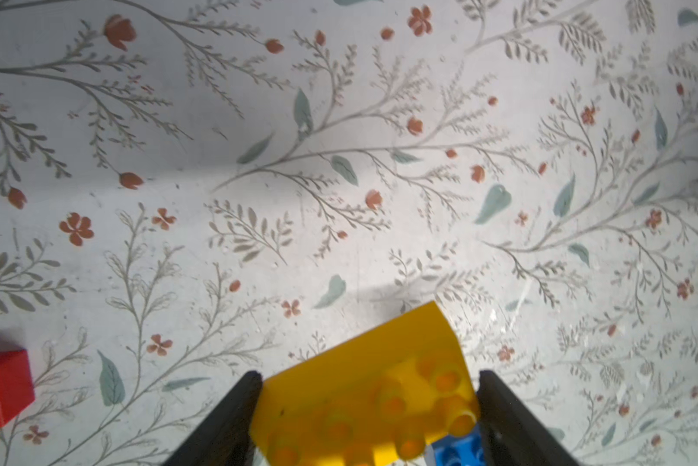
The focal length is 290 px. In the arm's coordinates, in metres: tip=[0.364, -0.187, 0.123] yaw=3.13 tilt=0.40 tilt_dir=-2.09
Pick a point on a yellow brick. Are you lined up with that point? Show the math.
Yellow brick: at (357, 379)
Going straight down, the gripper lands at: (366, 385)
Gap right in the image ≈ -0.005 m
Gap up in the image ≈ 0.010 m
Image right, in the arm's axes = (cos(yaw), sin(yaw)) = (cos(3.13), sin(3.13)) = (-1.000, 0.012)
Image up, in the arm's axes = (-sin(yaw), cos(yaw)) = (-0.012, -1.000)
Move = gap right * image right + gap up * image up = -0.005 * (-1.000, 0.012) + 0.010 * (-0.012, -1.000) = (0.005, -0.010) m
Goal = tip + move = (0.364, -0.187) + (0.005, -0.010) = (0.369, -0.197) m
Distance to move = sqrt(0.005^2 + (-0.010)^2) = 0.011 m
Lined up (within 0.02 m)? 0.011 < 0.02, so yes
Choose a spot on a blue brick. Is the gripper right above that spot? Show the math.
Blue brick: at (457, 457)
Going straight down, the gripper lands at: (366, 385)
Gap right in the image ≈ 0.051 m
Gap up in the image ≈ -0.061 m
Image right, in the arm's axes = (cos(yaw), sin(yaw)) = (cos(3.13), sin(3.13)) = (-1.000, 0.012)
Image up, in the arm's axes = (-sin(yaw), cos(yaw)) = (-0.012, -1.000)
Move = gap right * image right + gap up * image up = 0.051 * (-1.000, 0.012) + (-0.061) * (-0.012, -1.000) = (-0.050, 0.062) m
Goal = tip + move = (0.364, -0.187) + (-0.050, 0.062) = (0.314, -0.125) m
Distance to move = sqrt((-0.050)^2 + 0.062^2) = 0.080 m
Lined up (within 0.02 m)? 0.080 >= 0.02, so no
